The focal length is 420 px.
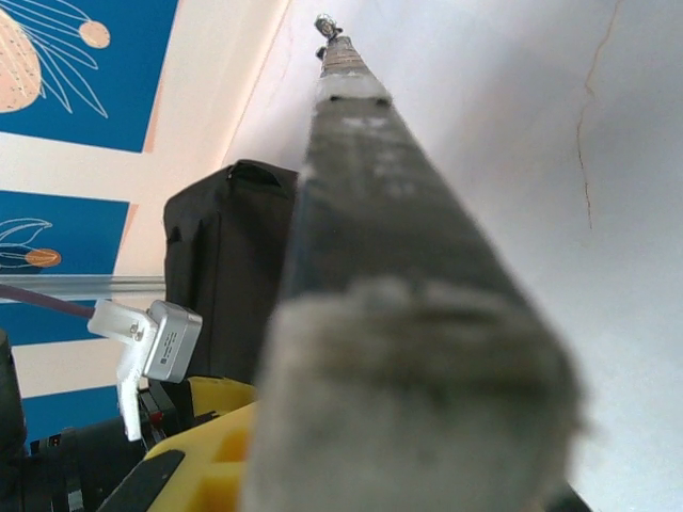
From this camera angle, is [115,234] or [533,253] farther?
[115,234]

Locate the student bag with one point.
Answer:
[229,268]

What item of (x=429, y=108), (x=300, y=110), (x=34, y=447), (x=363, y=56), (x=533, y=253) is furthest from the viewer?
(x=300, y=110)

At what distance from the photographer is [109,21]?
547 mm

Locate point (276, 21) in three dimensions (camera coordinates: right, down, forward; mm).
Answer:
(-93, -347, 617)

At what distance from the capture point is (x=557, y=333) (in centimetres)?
26.3

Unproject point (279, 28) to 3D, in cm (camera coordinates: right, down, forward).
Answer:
(-8.6, -32.6, 59.5)

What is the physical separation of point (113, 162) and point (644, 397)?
30.92 inches

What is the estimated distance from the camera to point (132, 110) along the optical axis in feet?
2.158

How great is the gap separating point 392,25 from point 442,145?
0.145m

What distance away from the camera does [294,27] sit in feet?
1.821

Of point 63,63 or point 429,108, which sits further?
point 63,63

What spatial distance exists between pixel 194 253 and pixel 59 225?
50.2 centimetres

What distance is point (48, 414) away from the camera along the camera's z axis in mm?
776

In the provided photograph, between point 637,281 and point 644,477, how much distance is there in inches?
4.16

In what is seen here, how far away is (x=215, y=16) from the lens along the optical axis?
584 mm

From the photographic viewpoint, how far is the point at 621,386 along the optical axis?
0.233m

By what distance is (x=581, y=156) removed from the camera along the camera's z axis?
0.833 ft
